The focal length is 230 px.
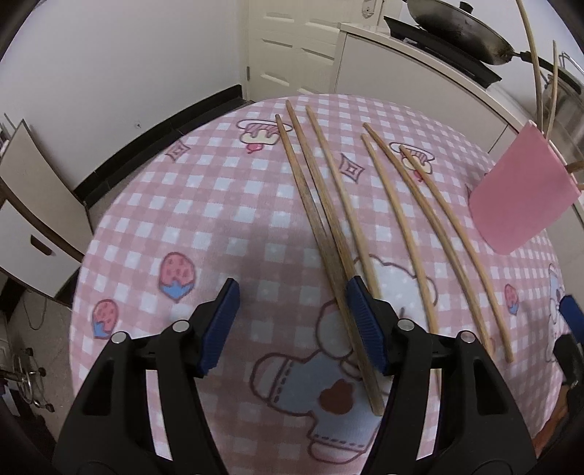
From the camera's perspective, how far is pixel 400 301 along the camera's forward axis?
0.12 meters

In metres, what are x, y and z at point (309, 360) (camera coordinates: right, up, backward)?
(0.008, -0.072, -0.105)

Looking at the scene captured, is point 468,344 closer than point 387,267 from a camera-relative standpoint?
Yes

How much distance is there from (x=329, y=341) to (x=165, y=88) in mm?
1476

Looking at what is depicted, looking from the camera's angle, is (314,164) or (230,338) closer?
(230,338)

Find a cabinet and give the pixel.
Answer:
(29,226)

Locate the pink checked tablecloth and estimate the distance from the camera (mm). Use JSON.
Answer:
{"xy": [204, 204], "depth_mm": 150}

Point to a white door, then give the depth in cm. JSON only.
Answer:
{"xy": [288, 47], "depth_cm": 94.9}

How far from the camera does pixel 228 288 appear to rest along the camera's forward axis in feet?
0.34

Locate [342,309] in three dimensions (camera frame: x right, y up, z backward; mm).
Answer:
(28, -48, -121)

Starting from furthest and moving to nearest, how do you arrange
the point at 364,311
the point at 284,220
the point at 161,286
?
the point at 284,220, the point at 161,286, the point at 364,311

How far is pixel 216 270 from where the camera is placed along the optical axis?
0.417ft

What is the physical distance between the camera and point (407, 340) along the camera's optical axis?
0.07m

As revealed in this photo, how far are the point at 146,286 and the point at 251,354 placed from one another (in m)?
0.08

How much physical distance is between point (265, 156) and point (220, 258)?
9.2cm

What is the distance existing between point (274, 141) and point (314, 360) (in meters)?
0.17

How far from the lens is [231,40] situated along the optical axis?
1.05 m

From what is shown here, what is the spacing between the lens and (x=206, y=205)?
150 millimetres

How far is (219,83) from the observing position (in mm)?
1264

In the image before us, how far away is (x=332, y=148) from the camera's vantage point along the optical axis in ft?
0.62
